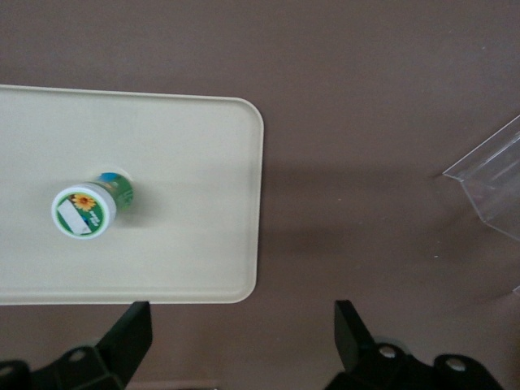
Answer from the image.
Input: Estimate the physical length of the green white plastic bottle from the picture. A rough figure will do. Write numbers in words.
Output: Ninety millimetres.
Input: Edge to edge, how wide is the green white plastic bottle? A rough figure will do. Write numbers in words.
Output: Fifty-one millimetres.
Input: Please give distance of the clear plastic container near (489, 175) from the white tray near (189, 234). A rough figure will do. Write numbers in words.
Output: Four hundred twelve millimetres.
